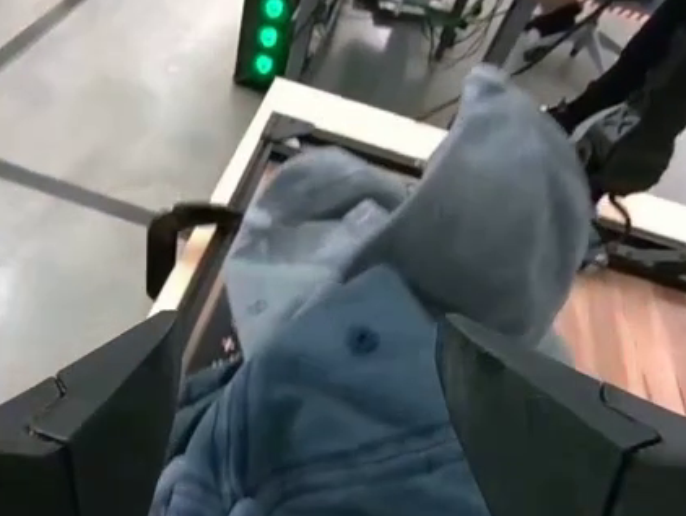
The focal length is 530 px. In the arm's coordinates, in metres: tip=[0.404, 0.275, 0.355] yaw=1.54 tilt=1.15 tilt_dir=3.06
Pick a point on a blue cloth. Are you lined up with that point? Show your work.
Blue cloth: at (373, 261)
Where the gripper would land if lowered vertically: (270, 493)
Offset right in the image: about 0.032 m
Offset up in the image: about 0.067 m
Image right, in the arm's axes = (cos(yaw), sin(yaw)) = (cos(1.54), sin(1.54)) = (0.031, 1.000)
Image up, in the arm's axes = (-sin(yaw), cos(yaw)) = (-1.000, 0.031)
Move = offset right * image right + offset up * image up = 0.032 * (0.031, 1.000) + 0.067 * (-1.000, 0.031) = (-0.066, 0.034) m
Target = tip + move = (0.404, 0.275) + (-0.066, 0.034) = (0.338, 0.309) m
Distance to move = sqrt((-0.066)^2 + 0.034^2) = 0.074 m
Lined up (within 0.02 m)? 0.074 >= 0.02, so no
